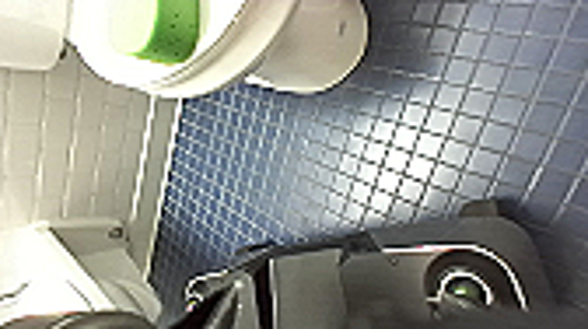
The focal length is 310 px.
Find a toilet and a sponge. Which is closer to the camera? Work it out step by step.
Toilet: at (302, 54), depth ≈ 64.3 cm
Sponge: at (155, 26), depth ≈ 33.7 cm
Comparison: 33.7 < 64.3
Closer: sponge
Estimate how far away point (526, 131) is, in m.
0.547
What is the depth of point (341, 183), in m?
0.775
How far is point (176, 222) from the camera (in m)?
1.208
